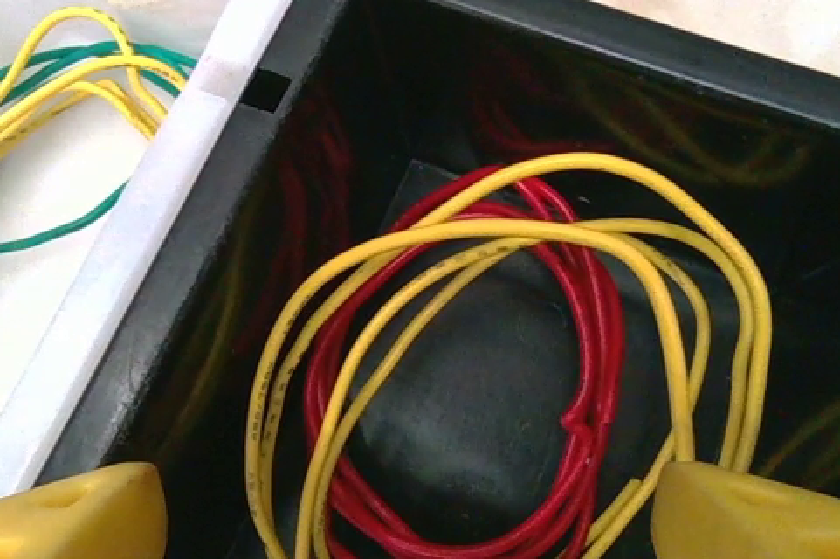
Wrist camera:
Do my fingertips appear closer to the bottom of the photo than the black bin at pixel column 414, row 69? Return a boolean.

true

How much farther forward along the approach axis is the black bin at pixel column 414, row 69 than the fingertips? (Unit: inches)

approx. 2.8 in

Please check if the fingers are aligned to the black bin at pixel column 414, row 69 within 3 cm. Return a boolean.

false

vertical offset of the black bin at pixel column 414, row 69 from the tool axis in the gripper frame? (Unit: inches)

1.7 in up

